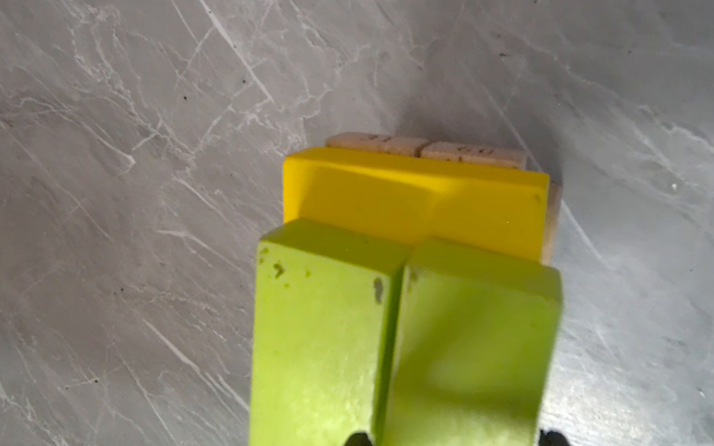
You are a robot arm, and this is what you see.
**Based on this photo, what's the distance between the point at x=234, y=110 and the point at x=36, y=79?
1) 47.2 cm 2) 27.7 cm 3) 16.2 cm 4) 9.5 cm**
4

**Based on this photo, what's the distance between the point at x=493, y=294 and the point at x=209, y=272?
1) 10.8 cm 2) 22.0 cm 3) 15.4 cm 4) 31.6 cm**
3

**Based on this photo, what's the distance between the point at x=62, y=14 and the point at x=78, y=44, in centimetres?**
1.2 cm

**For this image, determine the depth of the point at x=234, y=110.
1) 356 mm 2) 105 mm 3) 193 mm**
3

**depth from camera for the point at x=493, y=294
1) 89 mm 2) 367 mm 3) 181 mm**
1

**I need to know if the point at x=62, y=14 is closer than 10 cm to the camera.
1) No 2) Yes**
1

